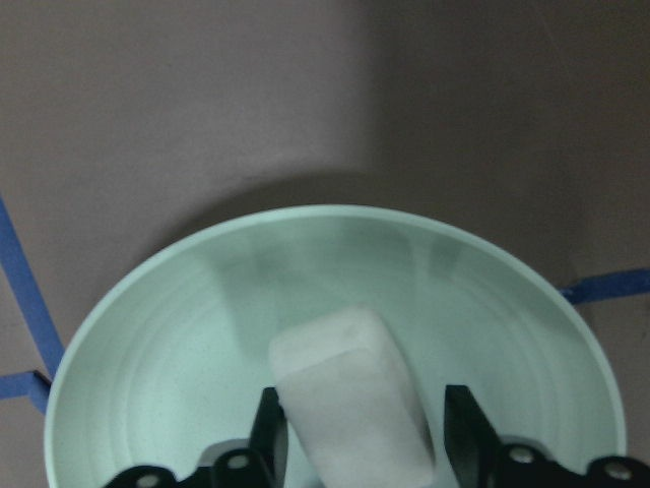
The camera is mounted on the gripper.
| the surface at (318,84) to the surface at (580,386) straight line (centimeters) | 13.6 |
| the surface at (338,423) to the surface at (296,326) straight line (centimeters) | 3.8 |
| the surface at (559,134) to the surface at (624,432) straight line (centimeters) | 10.5 |
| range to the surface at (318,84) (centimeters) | 15.0 |
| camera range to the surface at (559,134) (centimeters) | 15.5 |
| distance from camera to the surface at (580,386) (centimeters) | 16.3 |
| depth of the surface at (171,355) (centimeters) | 17.1 |
